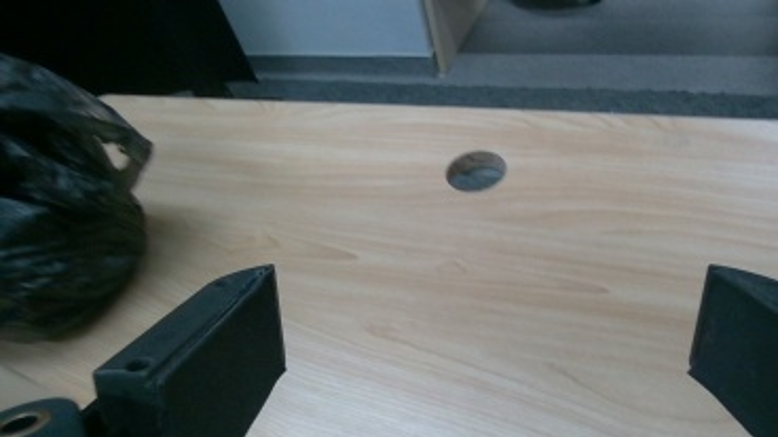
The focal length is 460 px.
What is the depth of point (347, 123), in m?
0.453
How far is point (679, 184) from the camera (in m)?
0.327
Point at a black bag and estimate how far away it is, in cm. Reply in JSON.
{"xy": [72, 235], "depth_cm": 31.2}
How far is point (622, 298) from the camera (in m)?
0.279
